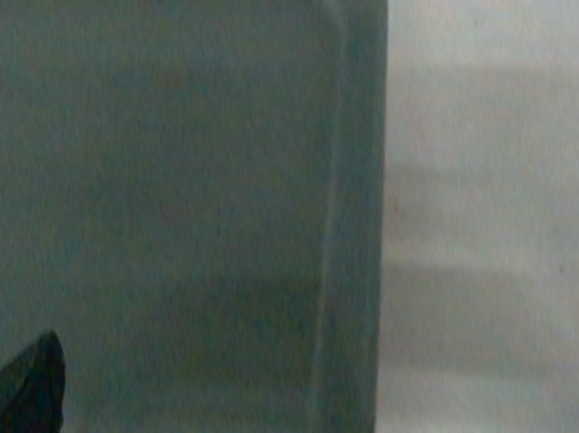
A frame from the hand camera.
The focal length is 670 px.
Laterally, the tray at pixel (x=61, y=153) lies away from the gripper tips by 5.4 cm left.
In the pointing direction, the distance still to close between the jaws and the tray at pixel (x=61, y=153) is 5.0 cm.
